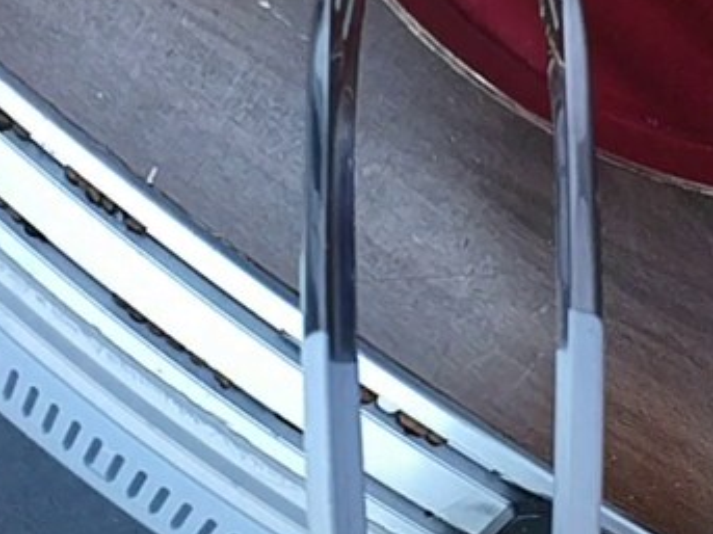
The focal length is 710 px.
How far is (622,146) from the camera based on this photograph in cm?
17.9

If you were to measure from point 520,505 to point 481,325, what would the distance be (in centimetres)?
7.2

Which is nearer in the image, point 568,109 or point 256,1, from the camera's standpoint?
point 568,109

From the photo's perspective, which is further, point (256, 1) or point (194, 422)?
point (194, 422)

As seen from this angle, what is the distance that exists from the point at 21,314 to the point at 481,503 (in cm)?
18.9

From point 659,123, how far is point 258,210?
128 millimetres

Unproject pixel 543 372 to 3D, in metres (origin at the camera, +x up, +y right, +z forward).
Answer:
(-0.036, 0.061, 0.226)

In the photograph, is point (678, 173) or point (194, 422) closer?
point (678, 173)

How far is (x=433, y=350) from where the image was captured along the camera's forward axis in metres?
0.23

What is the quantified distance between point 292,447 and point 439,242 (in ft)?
0.32

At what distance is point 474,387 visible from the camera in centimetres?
23.3

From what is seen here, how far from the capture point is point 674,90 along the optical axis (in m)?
0.19

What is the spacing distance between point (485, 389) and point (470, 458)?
0.03m

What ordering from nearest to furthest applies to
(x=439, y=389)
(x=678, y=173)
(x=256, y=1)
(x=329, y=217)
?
(x=329, y=217) < (x=678, y=173) < (x=256, y=1) < (x=439, y=389)

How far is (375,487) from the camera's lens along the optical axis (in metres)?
0.26

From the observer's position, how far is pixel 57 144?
9.28 inches

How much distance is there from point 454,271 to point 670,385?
0.275 feet

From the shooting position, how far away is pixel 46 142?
0.775 feet

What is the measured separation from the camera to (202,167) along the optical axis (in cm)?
22.7

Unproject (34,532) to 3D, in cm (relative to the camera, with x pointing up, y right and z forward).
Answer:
(-12.6, -15.4, 29.6)

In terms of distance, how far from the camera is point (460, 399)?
235 mm

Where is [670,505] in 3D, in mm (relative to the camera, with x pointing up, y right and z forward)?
(-91, 113, 233)

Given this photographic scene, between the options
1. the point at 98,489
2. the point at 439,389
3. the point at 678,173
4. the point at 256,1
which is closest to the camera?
the point at 678,173
